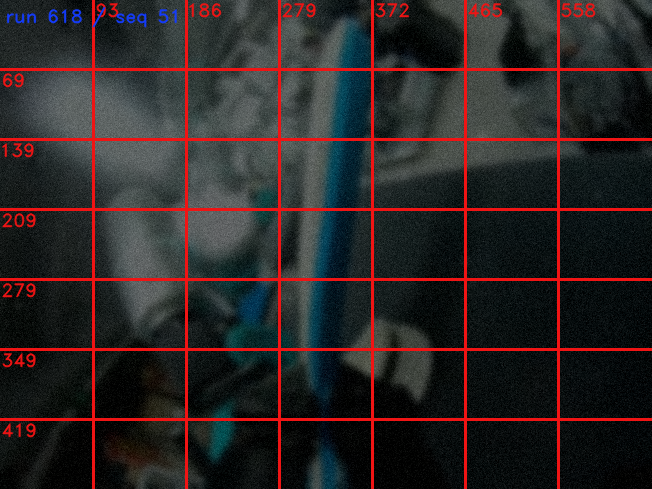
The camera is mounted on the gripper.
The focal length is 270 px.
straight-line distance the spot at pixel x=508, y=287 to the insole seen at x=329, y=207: 18.8 centimetres
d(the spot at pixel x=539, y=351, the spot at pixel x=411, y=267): 19.1 centimetres
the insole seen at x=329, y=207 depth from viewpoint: 6.6 centimetres
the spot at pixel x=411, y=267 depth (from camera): 31.4 centimetres
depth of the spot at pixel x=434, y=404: 20.1 centimetres
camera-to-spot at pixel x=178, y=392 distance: 19.4 centimetres
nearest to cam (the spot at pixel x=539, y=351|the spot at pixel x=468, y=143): the spot at pixel x=539, y=351
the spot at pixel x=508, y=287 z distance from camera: 18.0 centimetres
